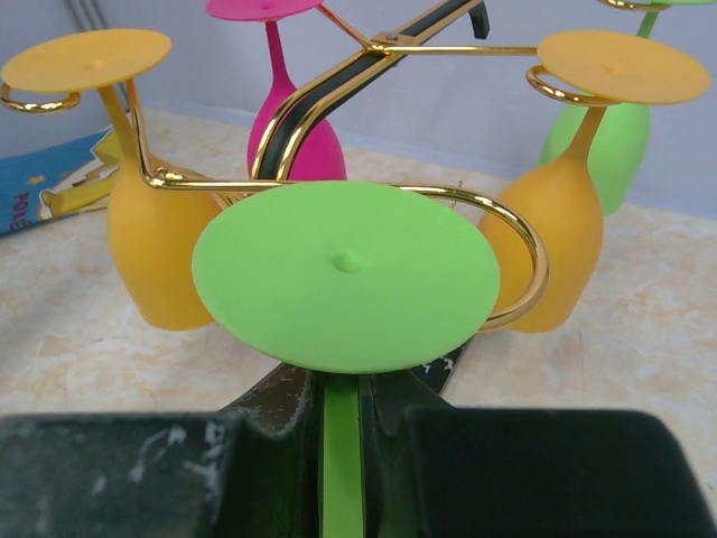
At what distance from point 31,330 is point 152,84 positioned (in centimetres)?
55.5

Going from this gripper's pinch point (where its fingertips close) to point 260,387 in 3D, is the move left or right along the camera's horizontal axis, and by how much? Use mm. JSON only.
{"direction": "left", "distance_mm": 17}

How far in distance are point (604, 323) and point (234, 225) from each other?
0.434m

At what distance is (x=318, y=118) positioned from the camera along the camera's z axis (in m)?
0.200

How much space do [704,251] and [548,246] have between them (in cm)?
37.7

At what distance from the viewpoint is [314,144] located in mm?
320

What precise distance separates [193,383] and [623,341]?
421 mm

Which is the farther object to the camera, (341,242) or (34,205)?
(34,205)

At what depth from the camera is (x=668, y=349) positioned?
0.417 metres

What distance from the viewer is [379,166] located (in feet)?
2.137

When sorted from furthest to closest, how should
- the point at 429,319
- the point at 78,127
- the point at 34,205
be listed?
the point at 78,127, the point at 34,205, the point at 429,319

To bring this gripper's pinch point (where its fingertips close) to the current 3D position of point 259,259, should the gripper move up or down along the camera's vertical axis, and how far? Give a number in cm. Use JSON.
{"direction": "up", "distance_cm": 2.3}

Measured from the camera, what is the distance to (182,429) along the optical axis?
0.109ft

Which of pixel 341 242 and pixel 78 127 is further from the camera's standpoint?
pixel 78 127

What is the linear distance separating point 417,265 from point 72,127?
3.026 feet

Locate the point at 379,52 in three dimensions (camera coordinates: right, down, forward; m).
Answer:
(0.011, -0.118, 0.234)

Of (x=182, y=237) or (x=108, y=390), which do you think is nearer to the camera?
(x=182, y=237)

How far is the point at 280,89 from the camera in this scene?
304mm

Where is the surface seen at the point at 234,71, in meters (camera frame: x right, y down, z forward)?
(-0.208, -0.338, 0.733)

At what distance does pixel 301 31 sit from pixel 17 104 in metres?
0.523

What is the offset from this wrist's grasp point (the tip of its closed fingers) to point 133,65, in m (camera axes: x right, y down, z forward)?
(-0.099, -0.115, 0.050)

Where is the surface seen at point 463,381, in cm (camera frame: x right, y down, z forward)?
(9.7, 10.1, 40.6)

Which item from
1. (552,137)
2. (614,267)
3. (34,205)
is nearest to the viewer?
(552,137)

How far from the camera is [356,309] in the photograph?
100 mm

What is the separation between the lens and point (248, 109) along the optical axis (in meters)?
0.777

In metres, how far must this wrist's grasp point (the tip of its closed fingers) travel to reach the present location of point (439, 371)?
0.268

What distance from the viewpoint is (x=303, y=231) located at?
0.389 ft
